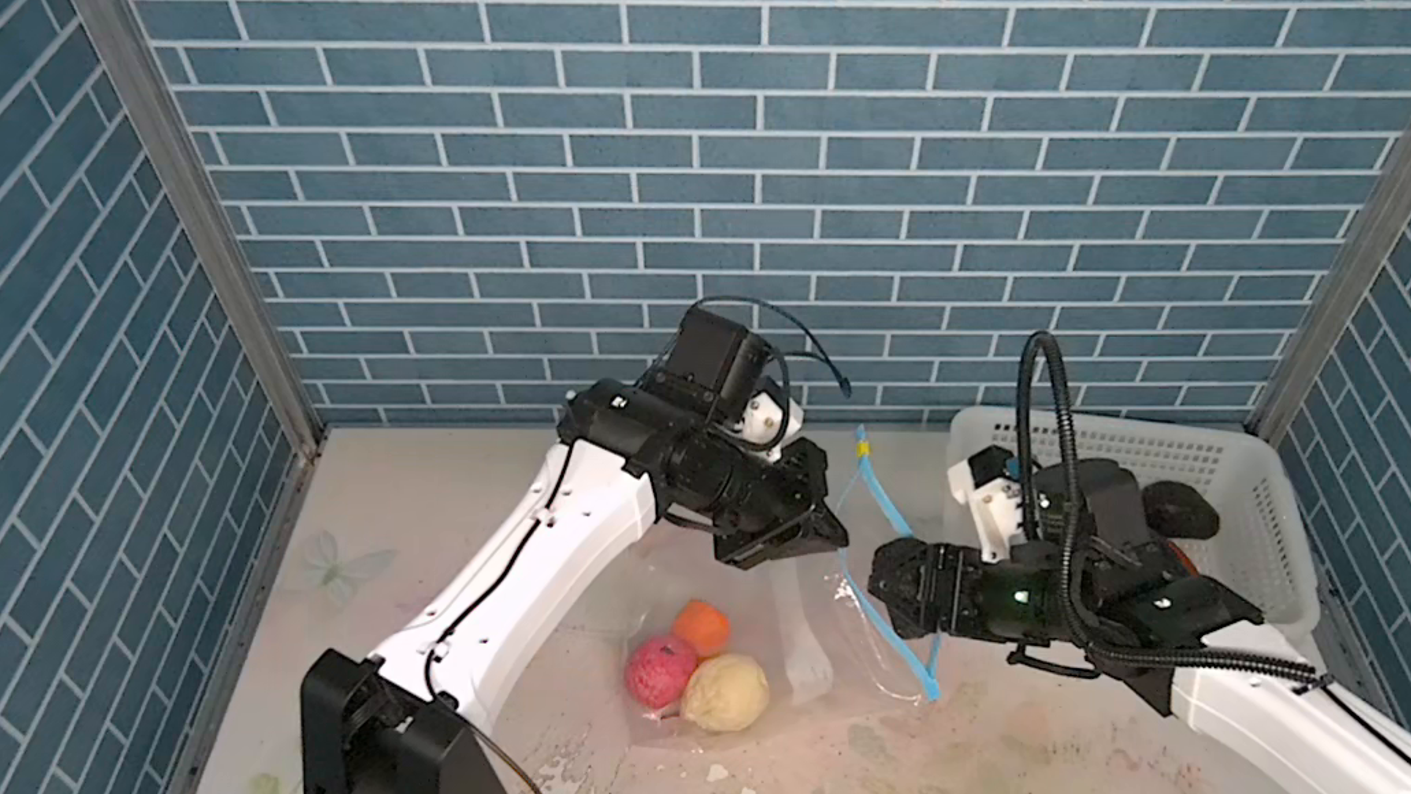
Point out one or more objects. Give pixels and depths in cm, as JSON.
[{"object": "pink toy fruit", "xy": [657, 672], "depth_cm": 94.6}, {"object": "clear zip top bag", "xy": [719, 650], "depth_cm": 96.1}, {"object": "cream toy bun", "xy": [723, 693], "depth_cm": 94.1}, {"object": "orange toy fruit", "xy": [708, 631], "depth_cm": 98.5}, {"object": "dark toy avocado", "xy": [1173, 508], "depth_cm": 109.2}, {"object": "white plastic basket", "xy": [1265, 561], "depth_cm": 103.5}]
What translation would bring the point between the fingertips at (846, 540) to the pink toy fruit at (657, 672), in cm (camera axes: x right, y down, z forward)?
-16.5, 12.7, 13.2
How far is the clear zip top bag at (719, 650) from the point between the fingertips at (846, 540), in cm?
21.2
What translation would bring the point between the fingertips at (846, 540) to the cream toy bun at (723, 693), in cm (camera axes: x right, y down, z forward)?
-10.3, 14.6, 12.7
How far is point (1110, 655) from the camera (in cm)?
61.6
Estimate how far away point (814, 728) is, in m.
0.973
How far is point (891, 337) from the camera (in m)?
1.166
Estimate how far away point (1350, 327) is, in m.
1.118
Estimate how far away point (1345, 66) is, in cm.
92.6
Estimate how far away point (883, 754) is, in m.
0.967
